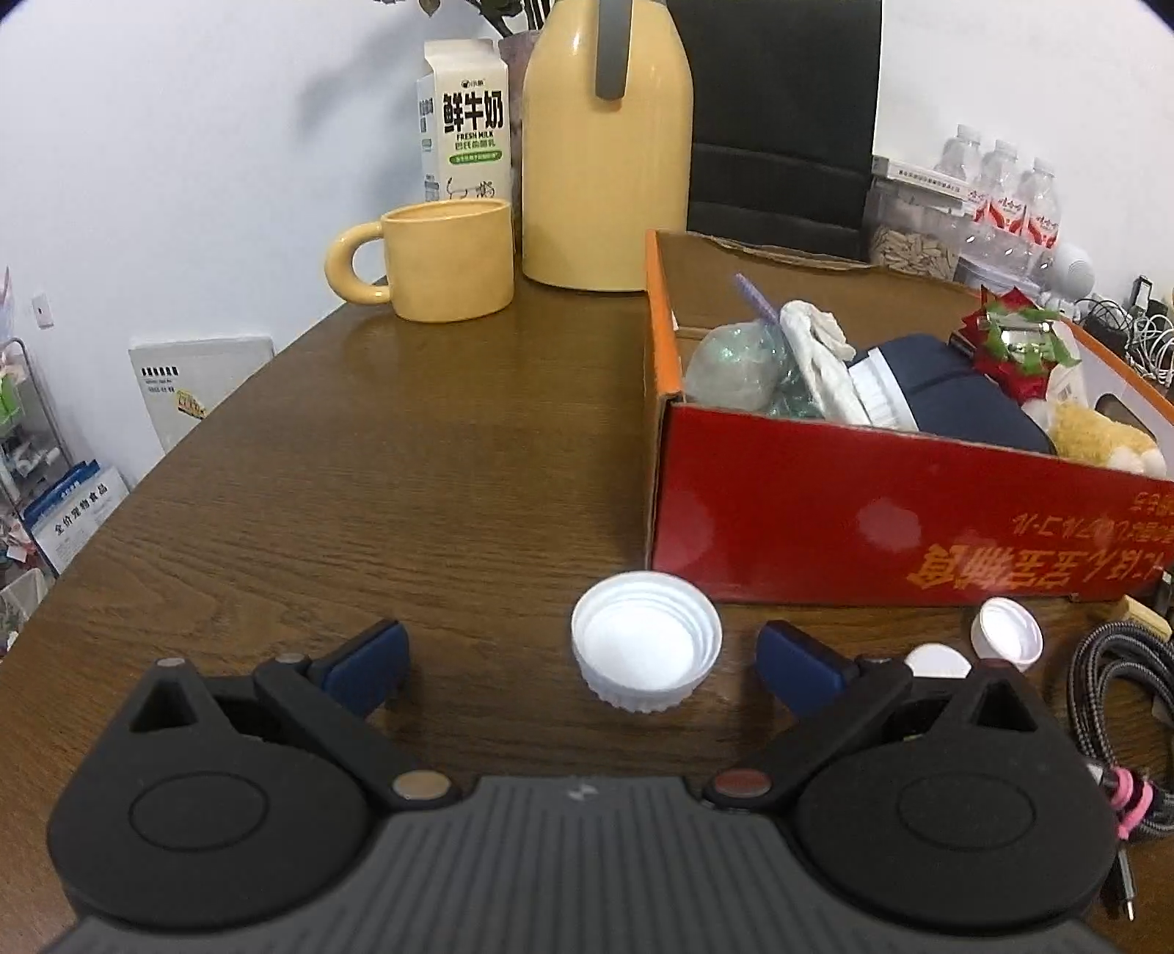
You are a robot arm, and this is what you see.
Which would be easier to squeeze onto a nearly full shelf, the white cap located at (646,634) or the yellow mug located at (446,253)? the white cap
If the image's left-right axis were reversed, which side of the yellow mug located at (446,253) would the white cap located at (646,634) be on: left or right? left
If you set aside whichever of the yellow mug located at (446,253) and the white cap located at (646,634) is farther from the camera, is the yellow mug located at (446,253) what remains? no
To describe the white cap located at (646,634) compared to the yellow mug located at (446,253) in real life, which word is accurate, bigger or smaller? smaller
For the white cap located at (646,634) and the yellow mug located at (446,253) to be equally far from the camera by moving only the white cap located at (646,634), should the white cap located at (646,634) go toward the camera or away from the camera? away from the camera
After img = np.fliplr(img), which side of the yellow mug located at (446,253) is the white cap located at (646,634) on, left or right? left
